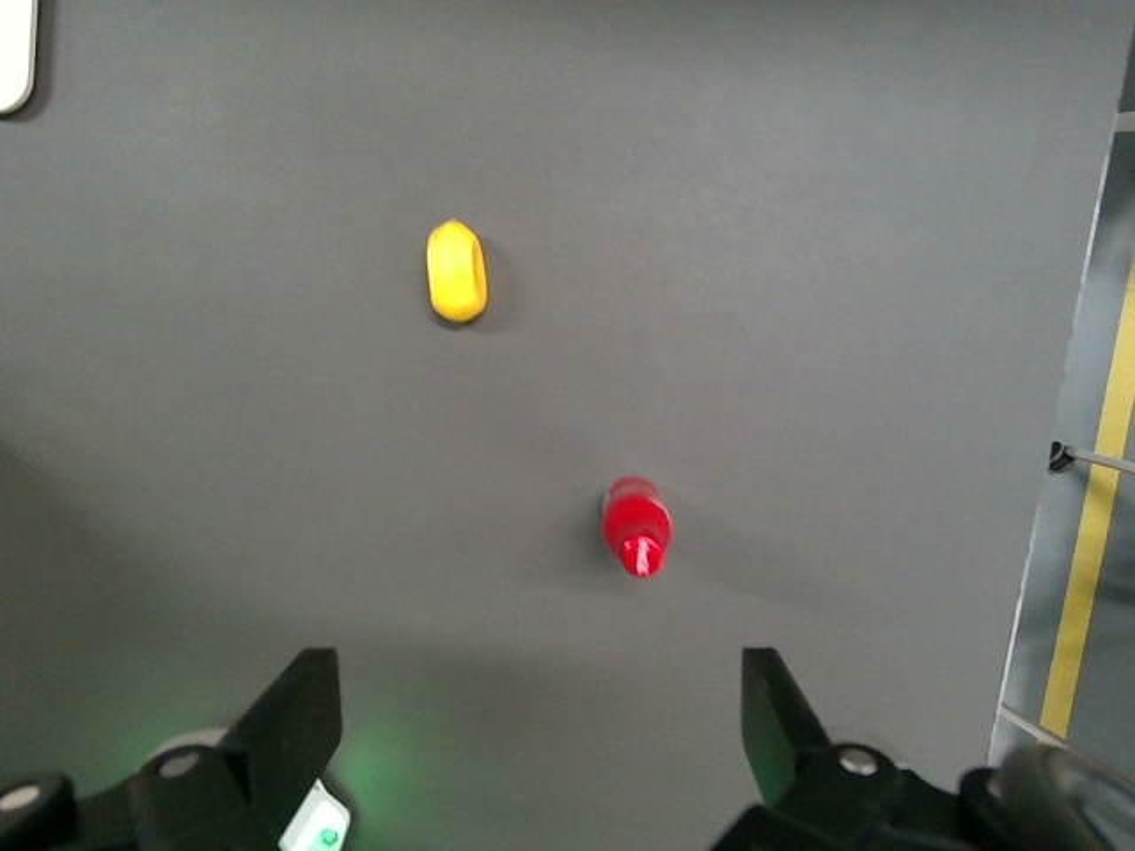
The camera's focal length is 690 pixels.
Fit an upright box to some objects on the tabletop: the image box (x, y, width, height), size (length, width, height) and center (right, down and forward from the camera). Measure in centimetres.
red bottle: [601, 475, 71, 103]; [4.8, 3.6, 19.2]; [5.2, 6.8, 52.1] cm
yellow object: [426, 220, 62, 103]; [8.1, 4.5, 4.7]; [-9.2, -12.9, 58.4] cm

